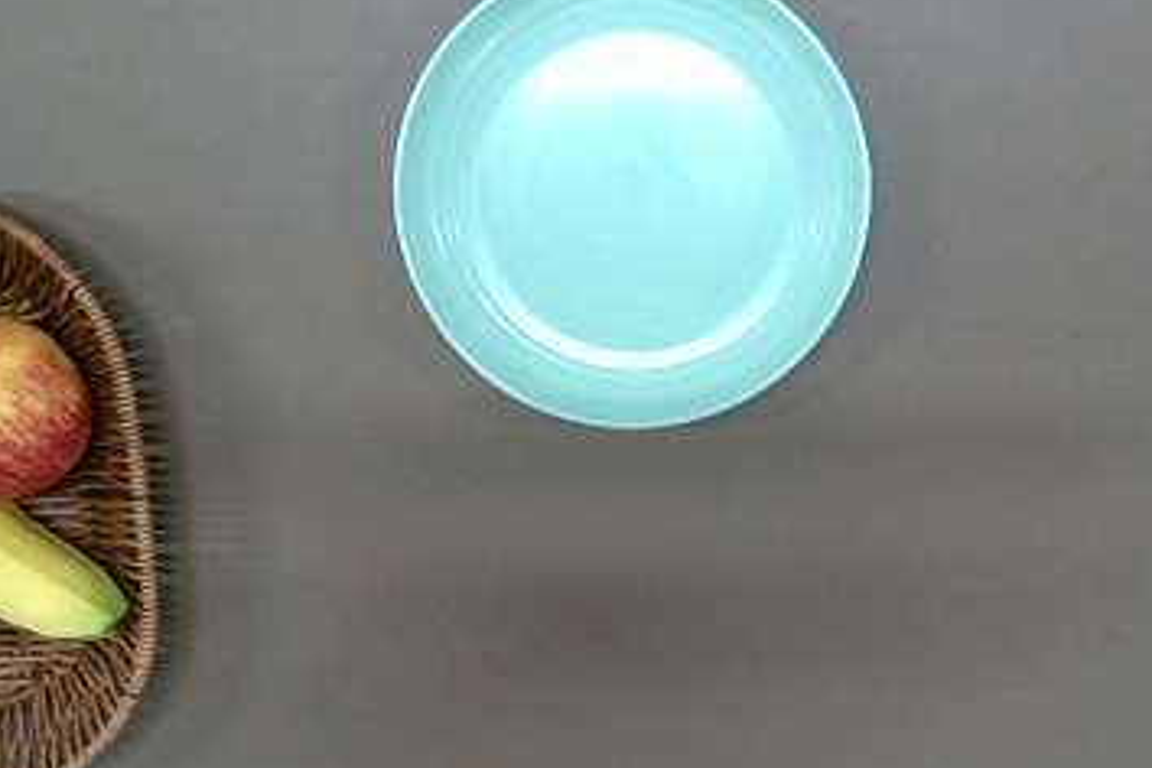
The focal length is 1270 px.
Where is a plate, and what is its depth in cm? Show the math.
Location: (632, 144)
Endpoints: (395, 188), (870, 188)
Size in pixels = 870 - 395 = 475 px
Actual size ~ 19.7 cm
Distance = focal length * actual size / size in pixels = 1270 * 19.7 / 475 = 52.7 cm
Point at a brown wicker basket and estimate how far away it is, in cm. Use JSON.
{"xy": [24, 711], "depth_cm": 57.1}
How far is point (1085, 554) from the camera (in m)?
0.568
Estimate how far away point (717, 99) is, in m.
0.536
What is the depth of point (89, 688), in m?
0.563
